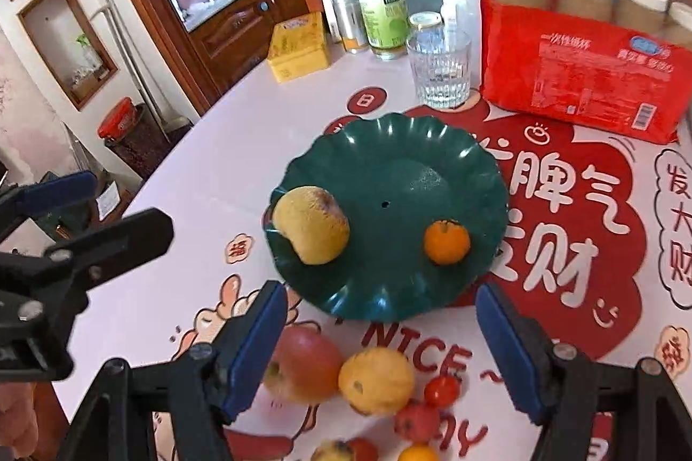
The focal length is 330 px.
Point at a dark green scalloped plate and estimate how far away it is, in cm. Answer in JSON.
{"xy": [396, 172], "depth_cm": 35.3}
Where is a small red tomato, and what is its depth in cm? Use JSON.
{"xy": [444, 388], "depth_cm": 20.9}
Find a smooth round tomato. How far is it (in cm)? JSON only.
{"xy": [364, 449], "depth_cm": 18.7}
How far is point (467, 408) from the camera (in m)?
0.213
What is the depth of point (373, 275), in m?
0.289
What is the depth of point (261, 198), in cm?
38.0
